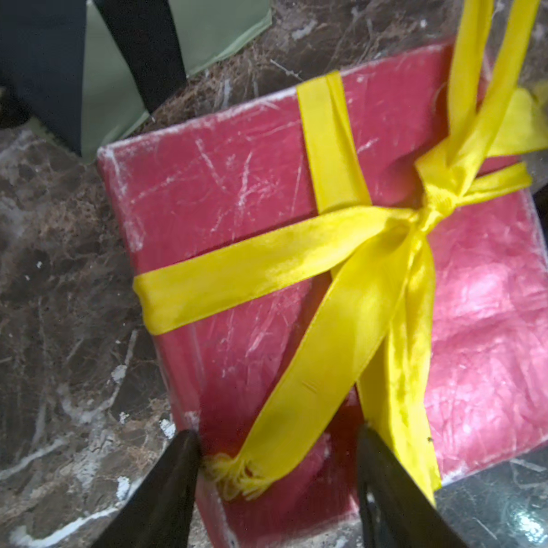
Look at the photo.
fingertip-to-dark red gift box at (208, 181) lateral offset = 2 centimeters left
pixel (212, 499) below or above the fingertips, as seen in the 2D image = below
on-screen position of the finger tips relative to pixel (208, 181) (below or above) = below
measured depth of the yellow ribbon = 9 centimeters
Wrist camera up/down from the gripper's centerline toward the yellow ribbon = up
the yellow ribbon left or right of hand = right
